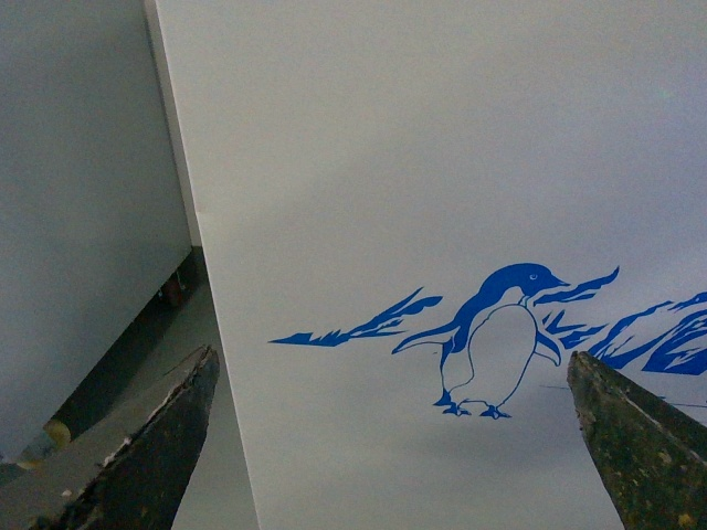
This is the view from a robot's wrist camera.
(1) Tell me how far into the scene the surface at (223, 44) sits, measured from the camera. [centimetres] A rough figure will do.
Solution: About 21 centimetres.
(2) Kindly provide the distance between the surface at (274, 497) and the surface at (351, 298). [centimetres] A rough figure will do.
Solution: That's roughly 24 centimetres.
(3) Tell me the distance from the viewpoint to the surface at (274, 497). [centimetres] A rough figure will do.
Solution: I'd say 40 centimetres.
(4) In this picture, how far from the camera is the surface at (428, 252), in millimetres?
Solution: Somewhere near 250 millimetres.
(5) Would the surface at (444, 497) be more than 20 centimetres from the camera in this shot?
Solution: yes
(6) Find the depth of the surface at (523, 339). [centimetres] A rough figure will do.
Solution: 28 centimetres from the camera.
